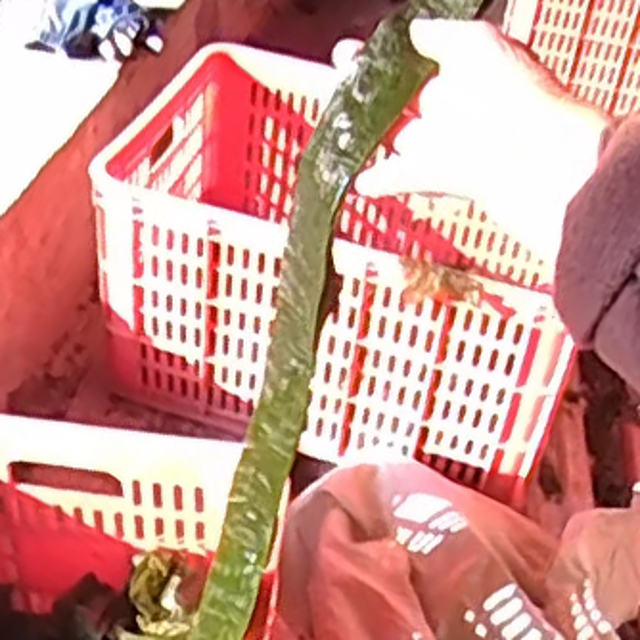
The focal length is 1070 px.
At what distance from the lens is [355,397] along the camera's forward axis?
1078 mm

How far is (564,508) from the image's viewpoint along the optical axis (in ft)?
3.642

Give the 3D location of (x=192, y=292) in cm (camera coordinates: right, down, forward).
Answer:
(-12.7, -2.7, 106.5)

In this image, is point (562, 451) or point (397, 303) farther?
point (562, 451)

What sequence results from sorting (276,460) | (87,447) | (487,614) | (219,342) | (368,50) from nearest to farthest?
(368,50), (276,460), (87,447), (487,614), (219,342)

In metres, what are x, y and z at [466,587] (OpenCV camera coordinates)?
(0.126, 0.229, 0.910)

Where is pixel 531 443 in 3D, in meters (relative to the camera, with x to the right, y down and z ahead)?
(0.206, 0.120, 1.041)

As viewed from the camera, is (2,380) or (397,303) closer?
(397,303)

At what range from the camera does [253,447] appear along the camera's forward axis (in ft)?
2.017

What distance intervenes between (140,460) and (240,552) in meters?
0.168

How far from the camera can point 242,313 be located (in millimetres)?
1060

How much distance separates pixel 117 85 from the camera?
143.5 centimetres

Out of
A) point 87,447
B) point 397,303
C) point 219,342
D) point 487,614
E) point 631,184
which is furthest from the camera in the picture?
point 219,342

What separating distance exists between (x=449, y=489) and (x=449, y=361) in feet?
0.408

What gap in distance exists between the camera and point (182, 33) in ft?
5.205

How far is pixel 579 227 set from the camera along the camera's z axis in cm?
40.2

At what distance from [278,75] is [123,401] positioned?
42.5 centimetres

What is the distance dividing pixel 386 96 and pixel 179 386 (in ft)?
2.201

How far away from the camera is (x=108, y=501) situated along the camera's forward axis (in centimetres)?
79.9

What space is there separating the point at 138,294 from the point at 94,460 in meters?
0.337

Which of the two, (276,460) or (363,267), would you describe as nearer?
(276,460)

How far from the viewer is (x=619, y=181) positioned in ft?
1.304

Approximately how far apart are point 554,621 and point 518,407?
0.210 meters
